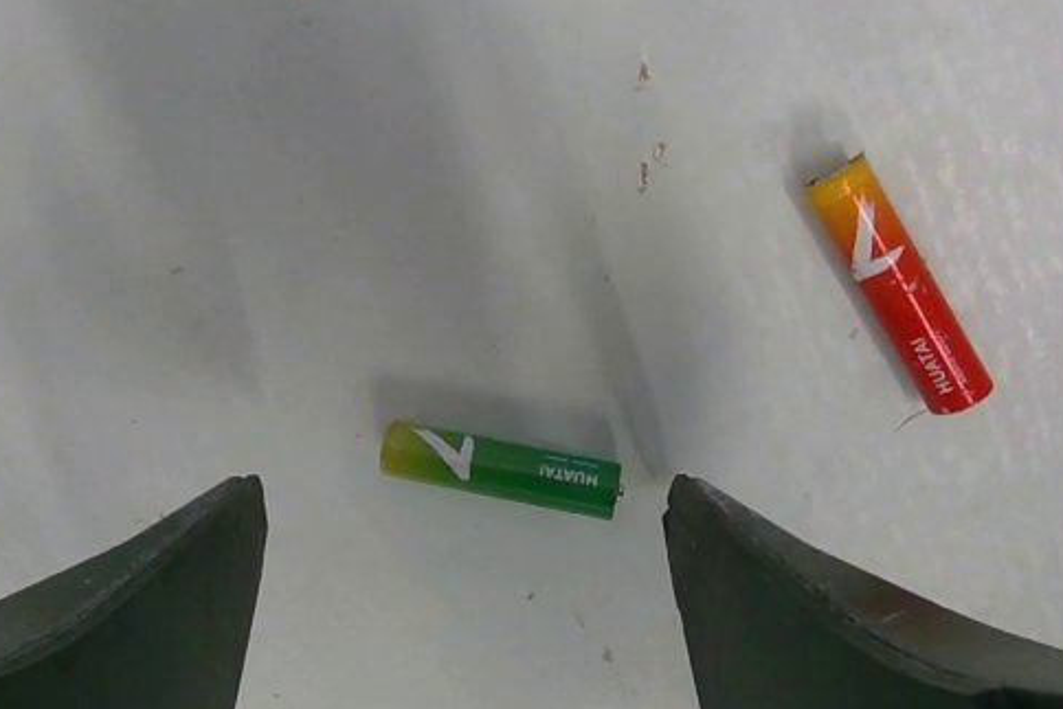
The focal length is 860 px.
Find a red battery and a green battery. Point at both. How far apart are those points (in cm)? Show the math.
Red battery: at (859, 216), depth ≈ 12.9 cm
Green battery: at (572, 484), depth ≈ 15.1 cm
Offset in the image plane ≈ 5.9 cm
Depth offset = 15.1 − 12.9 = 2.2 cm
Total distance = √(offset in the image plane² + depth offset²) = √(5.9² + 2.2²) = 6.3 cm
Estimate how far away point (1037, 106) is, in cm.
12.8
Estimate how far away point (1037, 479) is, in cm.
14.4
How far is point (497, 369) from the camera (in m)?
0.16
